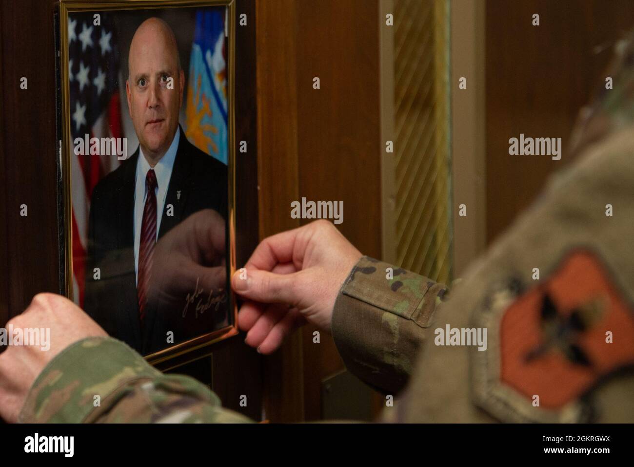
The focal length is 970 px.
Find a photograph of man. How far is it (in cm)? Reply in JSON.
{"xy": [158, 213], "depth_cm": 79.7}
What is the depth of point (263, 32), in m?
0.88
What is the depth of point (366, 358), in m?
0.83
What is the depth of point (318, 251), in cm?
85.1
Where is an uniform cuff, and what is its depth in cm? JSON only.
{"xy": [82, 380], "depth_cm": 58.5}
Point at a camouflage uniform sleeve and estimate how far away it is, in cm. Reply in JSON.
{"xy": [117, 391], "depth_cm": 57.2}
